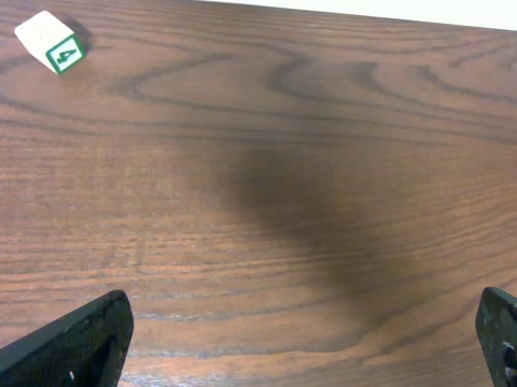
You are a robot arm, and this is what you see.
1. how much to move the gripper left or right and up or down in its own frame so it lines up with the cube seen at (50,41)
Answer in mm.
left by 195 millimetres / up by 66 millimetres
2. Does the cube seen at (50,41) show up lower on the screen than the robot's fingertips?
no
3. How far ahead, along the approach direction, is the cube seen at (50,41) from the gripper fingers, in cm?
22.1 centimetres
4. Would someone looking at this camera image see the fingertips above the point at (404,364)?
yes
